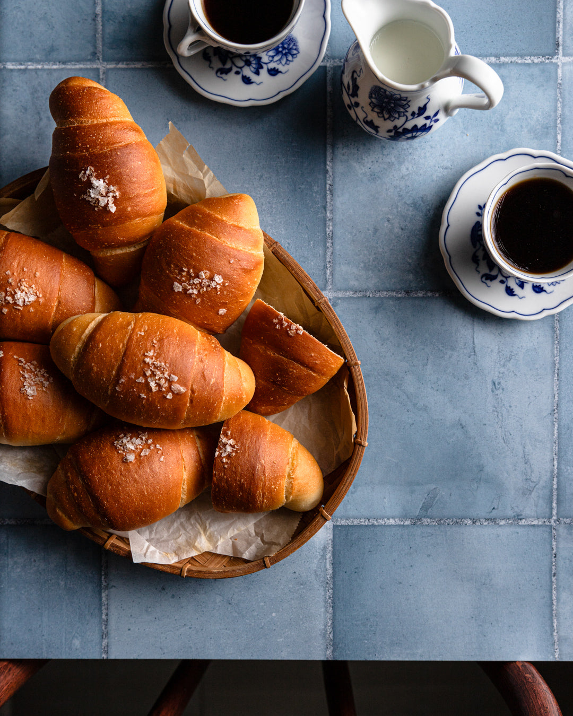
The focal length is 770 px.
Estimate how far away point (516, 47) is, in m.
0.659
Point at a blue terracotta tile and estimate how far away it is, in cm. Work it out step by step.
Position in the image: (421, 184)
Edges: (333, 268), (554, 66)
Span in pixels = sqrt((554 - 333)^2 + (268 - 66)^2) = 299 px
Physical span: about 25.9 cm
Distance = focal length * physical span / span in pixels = 770 * 25.9 / 299 = 66.7 cm
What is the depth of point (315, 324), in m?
0.613
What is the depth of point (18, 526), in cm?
66.7
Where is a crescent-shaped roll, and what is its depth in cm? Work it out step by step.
Position in the image: (104, 177)
Edges: (77, 77), (130, 280)
Span in pixels = sqrt((130 - 77)^2 + (280 - 77)^2) = 210 px
Physical span: about 15.1 cm
Distance = focal length * physical span / span in pixels = 770 * 15.1 / 210 = 55.4 cm
